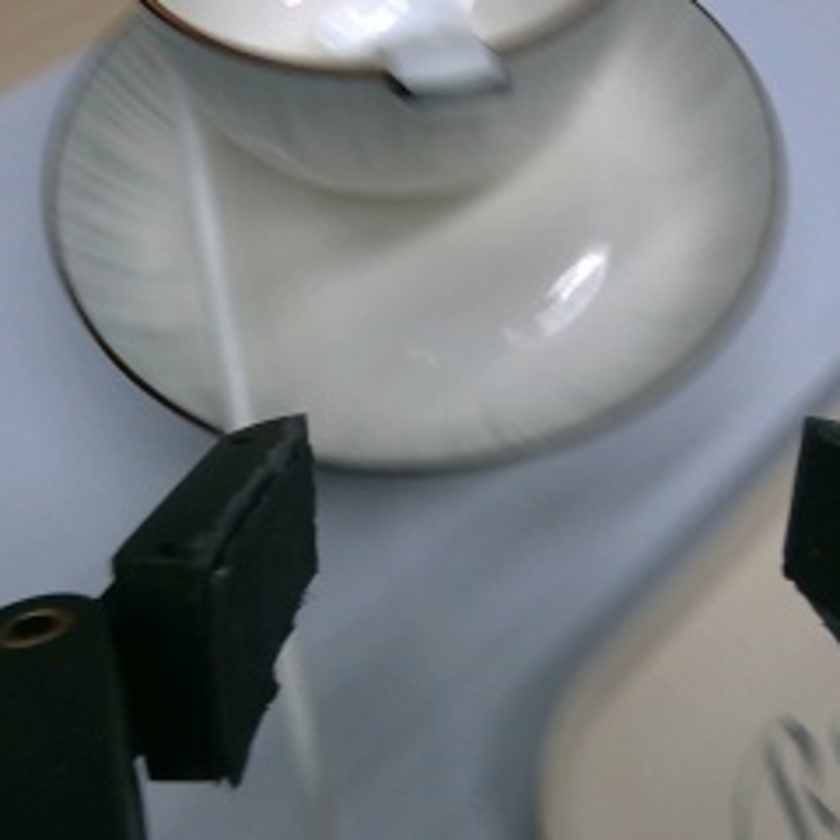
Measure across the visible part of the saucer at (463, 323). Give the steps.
Actual size ≈ 16.9 cm
Edge pixels: (58, 257), (775, 222)
Apparent size = √((775 - 58)² + (257 - 222)²) = 718 px
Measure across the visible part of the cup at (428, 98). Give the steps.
Actual size ≈ 8.4 cm
Edge pixels: (194, 98), (575, 98)
Apparent size = 575 - 194 = 381 px
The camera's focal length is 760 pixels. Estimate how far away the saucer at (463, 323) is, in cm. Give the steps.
Depth = focal length · actual size / apparent size = 760 · 16.9 / 718 = 17.9 cm
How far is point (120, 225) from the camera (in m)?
0.193
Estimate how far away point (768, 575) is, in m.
0.177
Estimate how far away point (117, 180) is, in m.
0.197
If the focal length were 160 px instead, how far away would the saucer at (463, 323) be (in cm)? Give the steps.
Depth = focal length · actual size / apparent size = 160 · 16.9 / 718 = 3.8 cm
